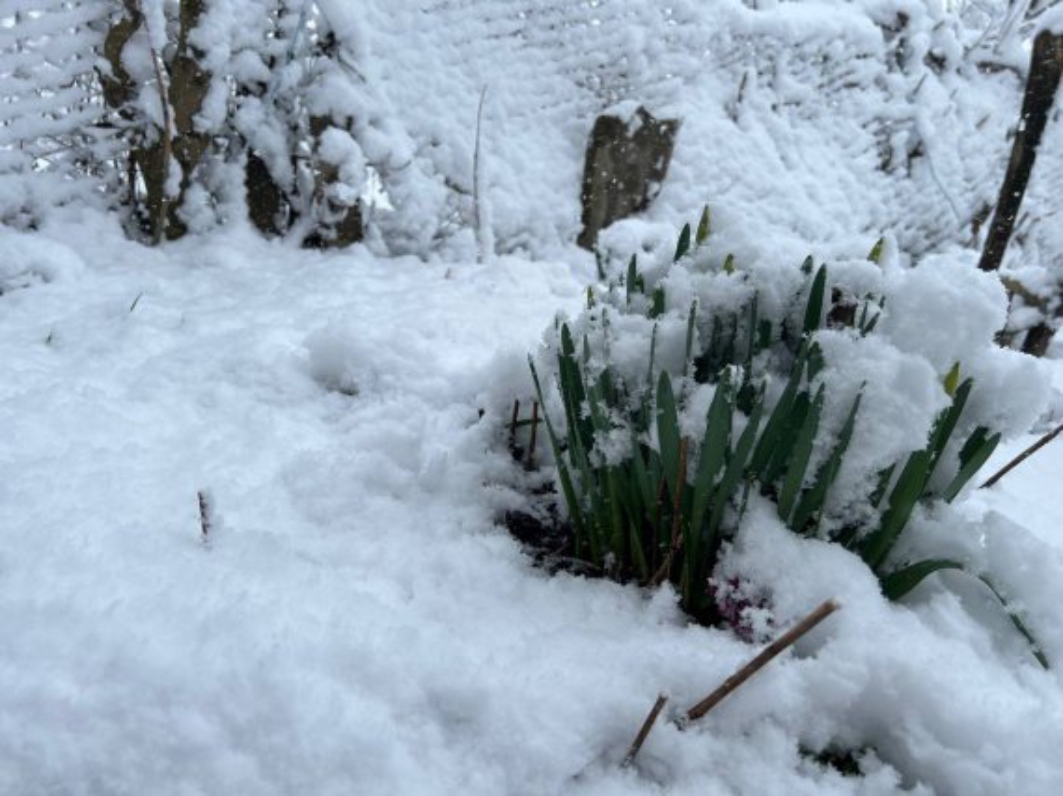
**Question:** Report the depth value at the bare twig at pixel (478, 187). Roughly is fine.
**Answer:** 1.73 m

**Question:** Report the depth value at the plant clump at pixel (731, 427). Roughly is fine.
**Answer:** 0.78 m

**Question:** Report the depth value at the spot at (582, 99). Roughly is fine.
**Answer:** 1.93 m

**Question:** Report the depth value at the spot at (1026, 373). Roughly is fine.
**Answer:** 0.80 m

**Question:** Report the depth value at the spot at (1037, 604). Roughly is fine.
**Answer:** 0.79 m

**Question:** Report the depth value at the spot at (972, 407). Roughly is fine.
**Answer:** 0.81 m

